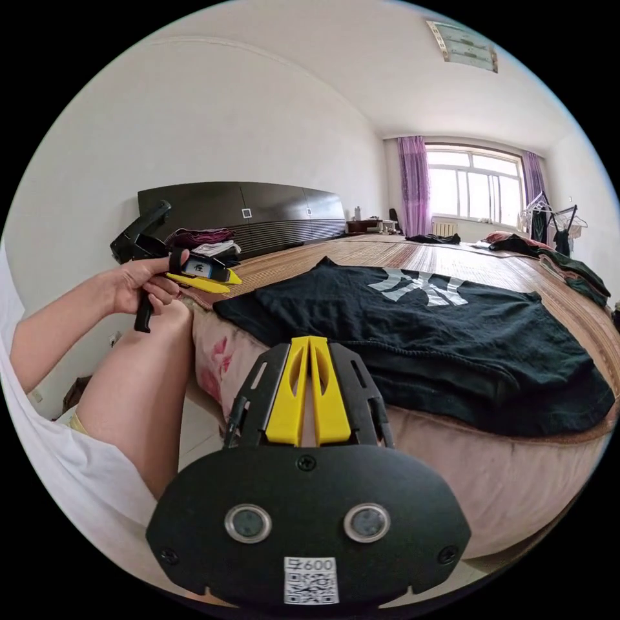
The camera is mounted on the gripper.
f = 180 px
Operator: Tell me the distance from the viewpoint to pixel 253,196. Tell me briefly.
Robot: Pixel 253,196 has a depth from the camera of 4.7 feet.
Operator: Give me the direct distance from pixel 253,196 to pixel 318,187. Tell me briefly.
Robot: In the real scene, pixel 253,196 and pixel 318,187 are separated by 3.7 feet, point to point.
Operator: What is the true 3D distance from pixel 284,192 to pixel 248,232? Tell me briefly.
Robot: distance from pixel 284,192 to pixel 248,232 is roughly 2.3 feet
